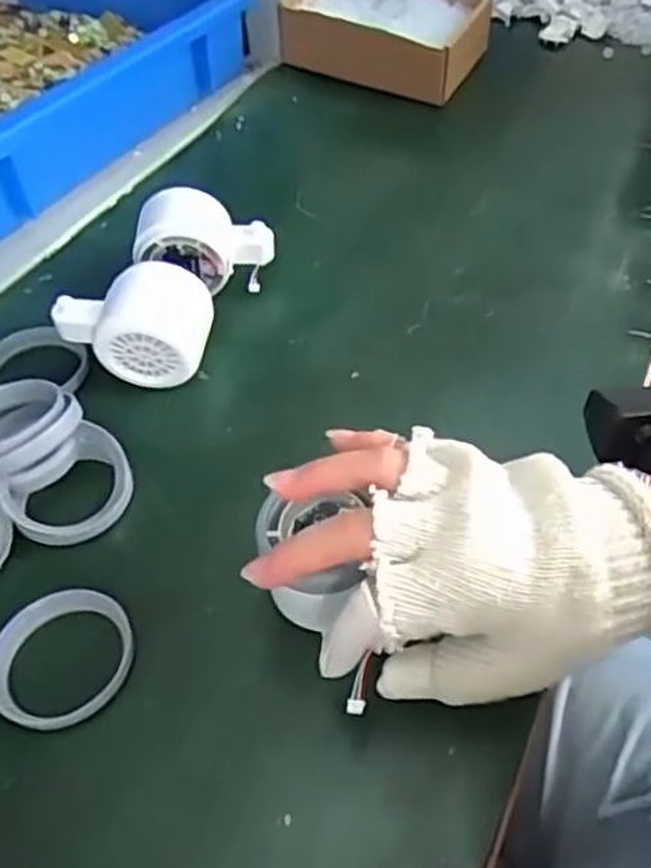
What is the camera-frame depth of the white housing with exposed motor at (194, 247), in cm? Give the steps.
Edges: (141, 209), (270, 263)
True size across the line of sight ≈ 9.0 cm
Size in the image = √((270 − 141)² + (263 − 209)²) = 140 px
Focal length ≈ 750 px
Depth = focal length × true size ÷ size in the image = 750 × 9.0 ÷ 140 = 48.2 cm
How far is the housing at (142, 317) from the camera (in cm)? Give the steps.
Edges: (50, 317), (213, 317)
True size across the line of sight ≈ 9.5 cm
Size in the image = 213 − 50 = 163 px
Depth = focal length × true size ÷ size in the image = 750 × 9.5 ÷ 163 = 43.7 cm
